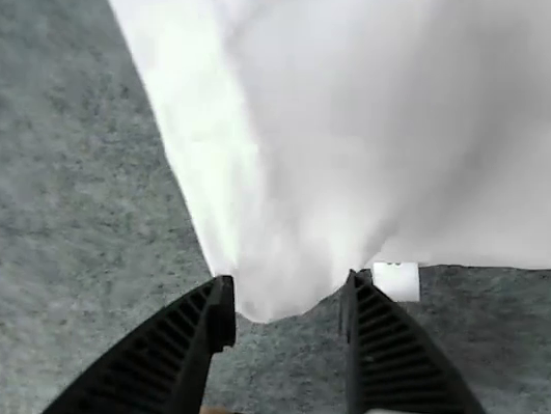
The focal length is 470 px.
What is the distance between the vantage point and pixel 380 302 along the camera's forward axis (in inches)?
4.41

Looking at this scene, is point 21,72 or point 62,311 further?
point 62,311

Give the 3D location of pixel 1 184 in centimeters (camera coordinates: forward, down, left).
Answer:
(15.0, -0.7, 8.9)

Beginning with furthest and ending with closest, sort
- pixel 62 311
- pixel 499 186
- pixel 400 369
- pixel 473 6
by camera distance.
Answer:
pixel 62 311 > pixel 499 186 > pixel 473 6 > pixel 400 369

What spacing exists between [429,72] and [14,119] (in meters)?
0.118

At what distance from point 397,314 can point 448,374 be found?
0.062 feet

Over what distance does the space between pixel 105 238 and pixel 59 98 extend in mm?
54

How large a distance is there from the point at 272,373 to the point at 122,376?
0.422 feet

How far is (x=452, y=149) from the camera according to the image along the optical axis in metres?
0.140

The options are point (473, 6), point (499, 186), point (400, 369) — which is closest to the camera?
point (400, 369)

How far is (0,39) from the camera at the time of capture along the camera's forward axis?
0.123 m

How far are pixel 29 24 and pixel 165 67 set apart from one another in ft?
0.117

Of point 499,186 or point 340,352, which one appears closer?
point 499,186

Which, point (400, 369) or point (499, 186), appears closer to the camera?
point (400, 369)

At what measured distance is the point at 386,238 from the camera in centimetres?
15.7

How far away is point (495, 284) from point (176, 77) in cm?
13.1

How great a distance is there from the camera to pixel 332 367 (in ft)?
0.676

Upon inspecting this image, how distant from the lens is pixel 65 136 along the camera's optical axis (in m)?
0.142

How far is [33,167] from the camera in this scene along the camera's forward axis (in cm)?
14.7

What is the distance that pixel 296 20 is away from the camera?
0.123 m

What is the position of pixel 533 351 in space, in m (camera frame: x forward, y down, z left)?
(0.198, 0.059, -0.105)

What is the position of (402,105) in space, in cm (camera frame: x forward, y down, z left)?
(13.4, -2.8, -3.5)

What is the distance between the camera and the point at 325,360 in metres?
0.203
